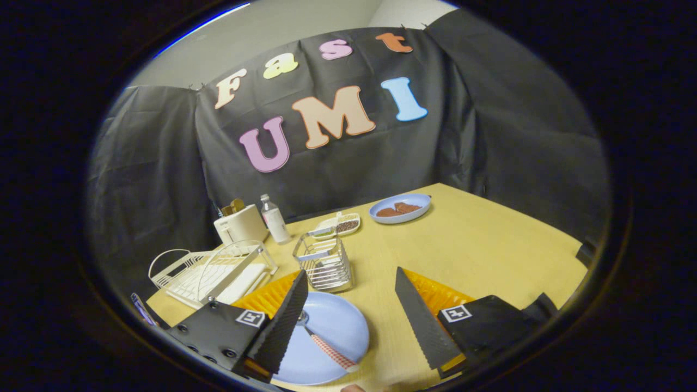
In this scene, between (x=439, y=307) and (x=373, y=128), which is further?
(x=373, y=128)

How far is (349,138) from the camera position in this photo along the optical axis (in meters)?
0.809

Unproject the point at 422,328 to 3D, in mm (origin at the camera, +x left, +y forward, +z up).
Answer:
(-37, 66, -77)

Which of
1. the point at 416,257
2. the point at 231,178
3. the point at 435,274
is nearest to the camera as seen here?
the point at 435,274

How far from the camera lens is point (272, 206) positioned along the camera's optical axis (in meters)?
0.558

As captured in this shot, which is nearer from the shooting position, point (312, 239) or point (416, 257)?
point (416, 257)

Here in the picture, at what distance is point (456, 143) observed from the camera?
2.344 ft

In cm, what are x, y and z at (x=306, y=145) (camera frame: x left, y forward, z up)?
(23.1, 83.5, 33.2)

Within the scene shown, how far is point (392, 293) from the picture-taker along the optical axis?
0.793 ft

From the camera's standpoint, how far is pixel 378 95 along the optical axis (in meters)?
0.725

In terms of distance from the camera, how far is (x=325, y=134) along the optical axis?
2.663ft

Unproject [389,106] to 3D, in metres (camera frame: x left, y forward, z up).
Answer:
(-0.174, 0.728, 0.530)

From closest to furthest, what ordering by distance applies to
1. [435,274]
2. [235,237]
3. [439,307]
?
[439,307] < [435,274] < [235,237]

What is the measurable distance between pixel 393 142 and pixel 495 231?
0.634 metres

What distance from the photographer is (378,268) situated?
0.316 meters

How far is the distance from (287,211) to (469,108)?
116.1cm

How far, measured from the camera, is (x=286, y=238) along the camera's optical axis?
1.864 feet

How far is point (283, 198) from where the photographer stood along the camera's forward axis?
93.1cm

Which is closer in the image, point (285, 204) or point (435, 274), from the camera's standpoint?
point (435, 274)

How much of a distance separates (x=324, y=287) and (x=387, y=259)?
5.47 inches

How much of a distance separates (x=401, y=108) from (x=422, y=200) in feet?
1.748

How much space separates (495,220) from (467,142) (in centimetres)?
55.0

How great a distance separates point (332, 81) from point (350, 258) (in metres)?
0.932
